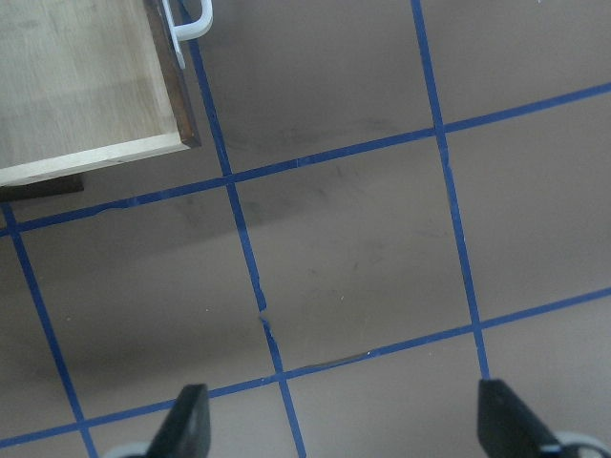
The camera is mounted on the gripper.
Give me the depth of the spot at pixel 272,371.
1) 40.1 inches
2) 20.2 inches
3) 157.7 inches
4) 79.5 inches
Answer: 2
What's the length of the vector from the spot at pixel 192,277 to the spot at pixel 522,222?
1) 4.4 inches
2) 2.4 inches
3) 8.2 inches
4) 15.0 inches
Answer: 4
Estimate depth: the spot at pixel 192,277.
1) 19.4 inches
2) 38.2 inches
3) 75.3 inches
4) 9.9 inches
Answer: 1
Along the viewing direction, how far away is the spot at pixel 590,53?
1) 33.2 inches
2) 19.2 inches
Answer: 2
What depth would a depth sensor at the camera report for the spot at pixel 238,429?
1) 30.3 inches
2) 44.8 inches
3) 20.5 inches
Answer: 3
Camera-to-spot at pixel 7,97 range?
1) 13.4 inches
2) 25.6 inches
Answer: 1
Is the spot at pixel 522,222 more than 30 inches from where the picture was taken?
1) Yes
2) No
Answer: 2
